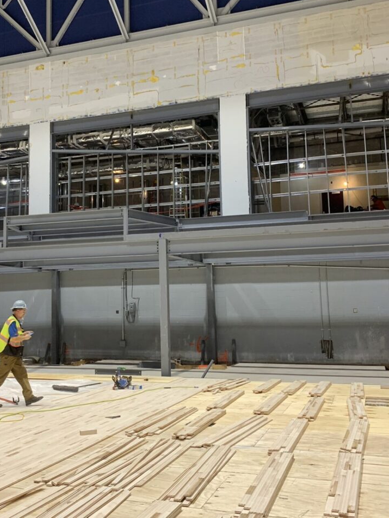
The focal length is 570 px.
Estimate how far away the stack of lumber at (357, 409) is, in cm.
825.0
